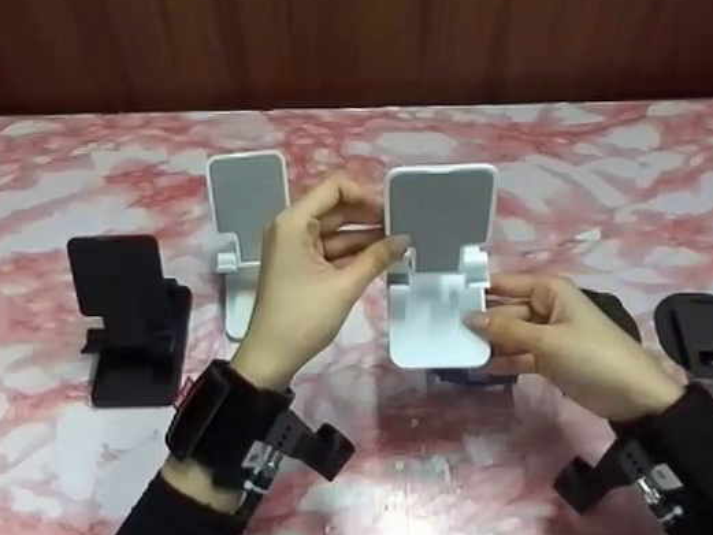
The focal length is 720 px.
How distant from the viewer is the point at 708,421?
0.427 m

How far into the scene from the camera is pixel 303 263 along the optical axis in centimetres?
42.1

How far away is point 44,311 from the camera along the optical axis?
24.97 inches

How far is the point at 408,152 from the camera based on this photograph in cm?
75.9

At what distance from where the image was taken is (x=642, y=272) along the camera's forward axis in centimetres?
65.6

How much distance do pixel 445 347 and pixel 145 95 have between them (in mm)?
512

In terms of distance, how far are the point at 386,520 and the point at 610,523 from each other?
155 millimetres

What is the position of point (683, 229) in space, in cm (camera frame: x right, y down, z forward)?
(30.6, -3.7, 68.8)

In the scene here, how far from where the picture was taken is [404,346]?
48.4cm

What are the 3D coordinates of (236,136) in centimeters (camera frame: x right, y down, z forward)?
(-13.1, -14.3, 77.3)

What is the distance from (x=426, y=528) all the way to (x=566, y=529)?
0.316 feet

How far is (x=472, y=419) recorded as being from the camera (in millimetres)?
568

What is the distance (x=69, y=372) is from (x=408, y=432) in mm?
283

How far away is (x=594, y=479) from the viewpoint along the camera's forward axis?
459 mm

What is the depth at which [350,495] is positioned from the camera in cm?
53.1

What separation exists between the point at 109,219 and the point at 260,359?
0.361 meters

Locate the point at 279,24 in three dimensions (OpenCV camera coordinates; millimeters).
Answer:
(-81, -257, 746)
